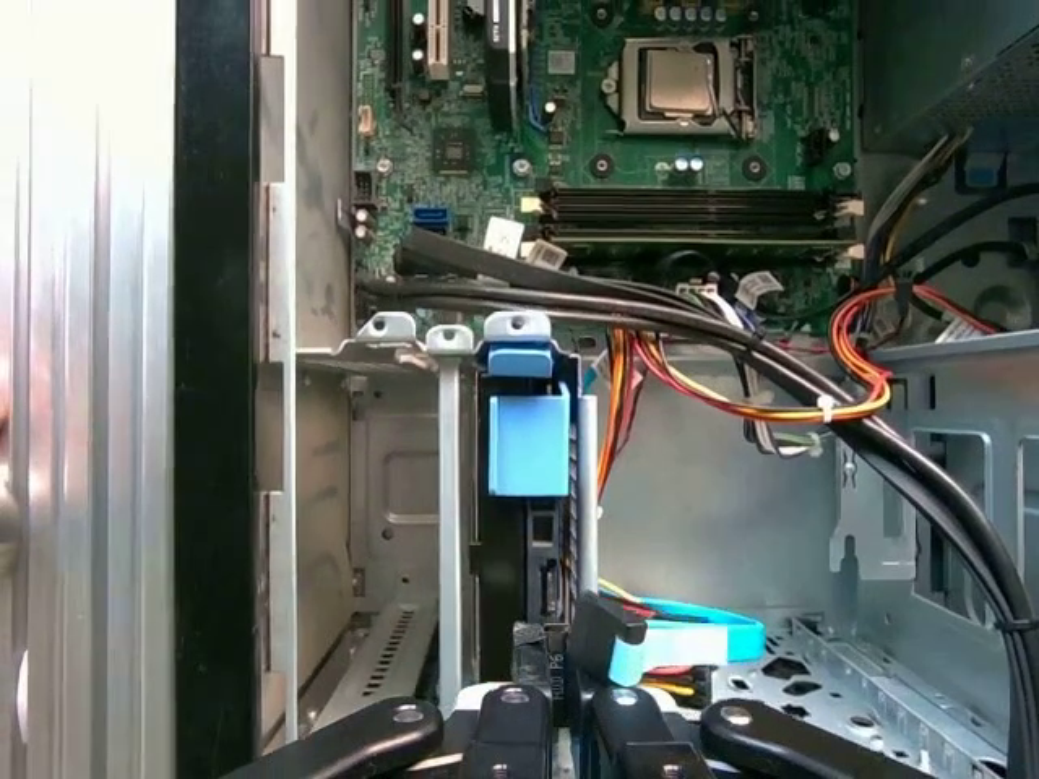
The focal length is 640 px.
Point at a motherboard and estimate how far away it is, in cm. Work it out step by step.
Location: (643, 130)
Opposite edges: (354, 154), (854, 154)
Size in the image = 854 − 354 = 500 px
Actual size ≈ 24.4 cm
Distance = focal length × actual size / size in the image = 640 × 24.4 / 500 = 31.2 cm
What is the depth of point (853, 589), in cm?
31.4
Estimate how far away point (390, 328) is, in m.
0.167
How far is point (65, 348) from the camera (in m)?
0.323
